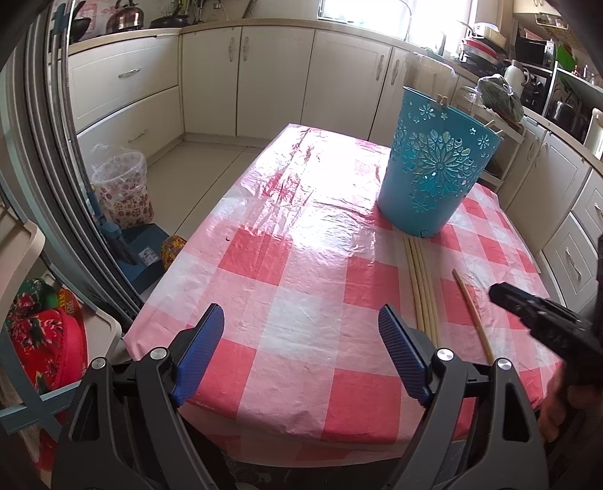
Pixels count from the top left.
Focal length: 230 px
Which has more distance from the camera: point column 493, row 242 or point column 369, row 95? Point column 369, row 95, I'd say.
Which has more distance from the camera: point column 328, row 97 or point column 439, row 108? That would be point column 328, row 97.
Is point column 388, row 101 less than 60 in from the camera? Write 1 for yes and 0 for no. 1
